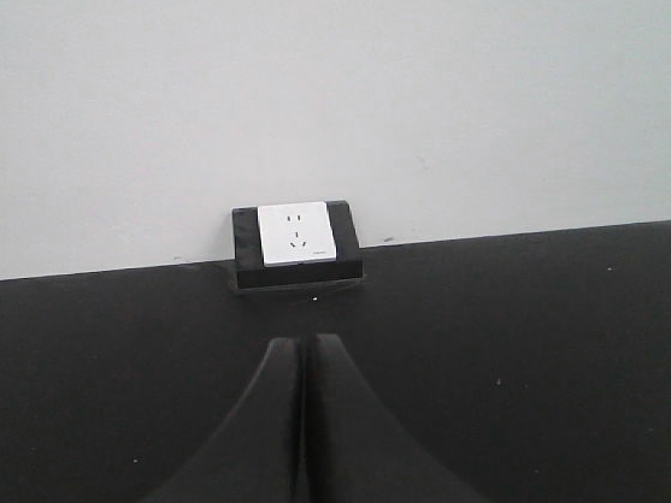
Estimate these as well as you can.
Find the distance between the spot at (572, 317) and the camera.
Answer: 60.6cm
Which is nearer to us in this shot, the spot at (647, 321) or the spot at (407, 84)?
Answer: The spot at (647, 321)
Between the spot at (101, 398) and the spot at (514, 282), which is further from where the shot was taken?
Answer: The spot at (514, 282)
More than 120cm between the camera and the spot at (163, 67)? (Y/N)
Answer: N
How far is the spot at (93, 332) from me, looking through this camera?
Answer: 58.1cm
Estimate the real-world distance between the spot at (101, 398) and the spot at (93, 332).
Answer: 11.4cm
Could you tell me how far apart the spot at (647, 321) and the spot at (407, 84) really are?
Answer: 36.0cm
